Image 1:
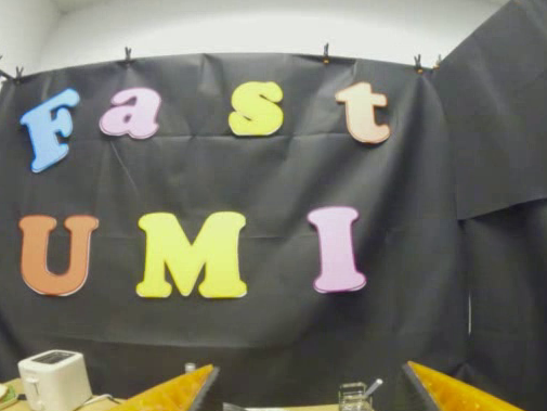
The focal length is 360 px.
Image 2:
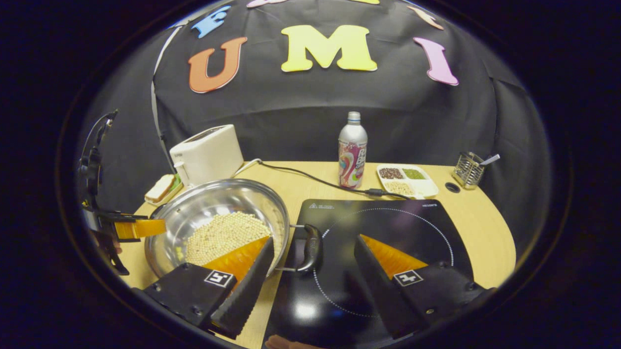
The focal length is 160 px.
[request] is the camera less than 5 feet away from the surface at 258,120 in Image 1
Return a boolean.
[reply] True
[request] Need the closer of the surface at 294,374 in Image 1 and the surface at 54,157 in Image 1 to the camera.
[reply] The surface at 294,374 in Image 1.
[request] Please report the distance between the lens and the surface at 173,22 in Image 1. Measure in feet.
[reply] About 5.6 feet.
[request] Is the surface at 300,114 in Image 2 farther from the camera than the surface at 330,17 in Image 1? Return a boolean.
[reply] False
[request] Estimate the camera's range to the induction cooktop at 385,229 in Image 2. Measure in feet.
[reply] About 0.7 feet.
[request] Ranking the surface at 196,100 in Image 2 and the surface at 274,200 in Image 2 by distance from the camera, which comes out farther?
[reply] The surface at 196,100 in Image 2.
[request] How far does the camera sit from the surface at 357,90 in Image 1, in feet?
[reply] About 4.3 feet.
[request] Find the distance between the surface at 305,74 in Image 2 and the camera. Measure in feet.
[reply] About 1.6 feet.
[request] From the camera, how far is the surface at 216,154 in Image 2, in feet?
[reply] About 1.3 feet.
